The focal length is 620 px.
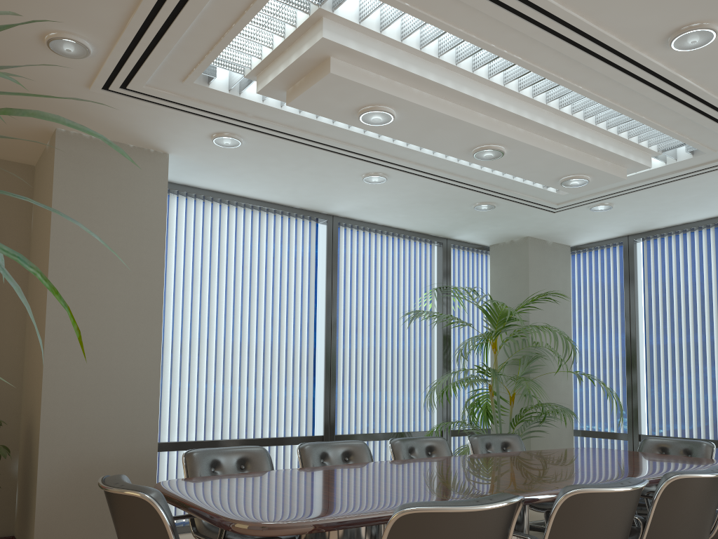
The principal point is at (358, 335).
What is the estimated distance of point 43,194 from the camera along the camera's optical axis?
15.0 feet

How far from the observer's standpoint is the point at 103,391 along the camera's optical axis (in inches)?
172

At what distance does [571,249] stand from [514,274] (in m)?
0.95

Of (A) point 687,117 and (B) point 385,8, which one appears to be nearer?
(B) point 385,8

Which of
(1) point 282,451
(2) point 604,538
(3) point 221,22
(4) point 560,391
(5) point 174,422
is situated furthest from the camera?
(4) point 560,391

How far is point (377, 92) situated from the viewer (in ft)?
11.0

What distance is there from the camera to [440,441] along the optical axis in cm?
524

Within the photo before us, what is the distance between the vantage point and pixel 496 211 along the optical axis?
20.4 ft

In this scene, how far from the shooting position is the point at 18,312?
492 cm

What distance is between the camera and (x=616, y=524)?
2.76 metres

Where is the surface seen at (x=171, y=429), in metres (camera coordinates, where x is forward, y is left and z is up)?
(5.40, 1.64, -0.82)

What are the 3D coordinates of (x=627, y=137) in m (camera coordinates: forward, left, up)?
(4.38, -1.90, 1.40)

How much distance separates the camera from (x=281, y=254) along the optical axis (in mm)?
6200

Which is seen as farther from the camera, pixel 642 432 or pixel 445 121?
pixel 642 432

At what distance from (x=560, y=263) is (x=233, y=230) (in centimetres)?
400

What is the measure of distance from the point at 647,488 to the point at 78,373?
15.3ft

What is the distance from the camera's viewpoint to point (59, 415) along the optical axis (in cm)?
420

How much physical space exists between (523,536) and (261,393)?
3.60 meters

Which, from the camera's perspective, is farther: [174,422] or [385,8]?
[174,422]

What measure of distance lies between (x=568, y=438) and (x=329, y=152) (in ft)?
15.3

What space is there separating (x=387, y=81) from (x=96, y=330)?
263cm

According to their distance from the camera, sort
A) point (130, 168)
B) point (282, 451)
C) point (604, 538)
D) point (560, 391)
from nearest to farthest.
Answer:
point (604, 538) → point (130, 168) → point (282, 451) → point (560, 391)

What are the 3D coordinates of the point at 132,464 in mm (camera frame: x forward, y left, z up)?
(4465, 1633, -930)
